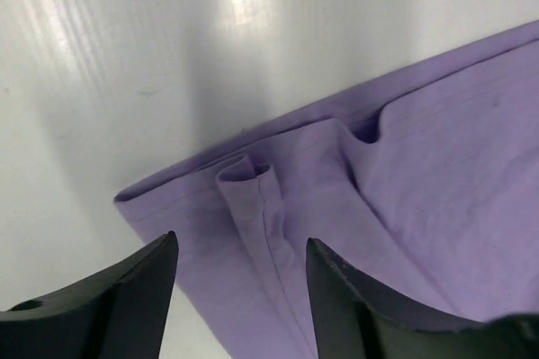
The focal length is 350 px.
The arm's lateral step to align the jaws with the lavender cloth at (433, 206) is 12.6 centimetres to the right.
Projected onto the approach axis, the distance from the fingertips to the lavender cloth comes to 6.9 centimetres.
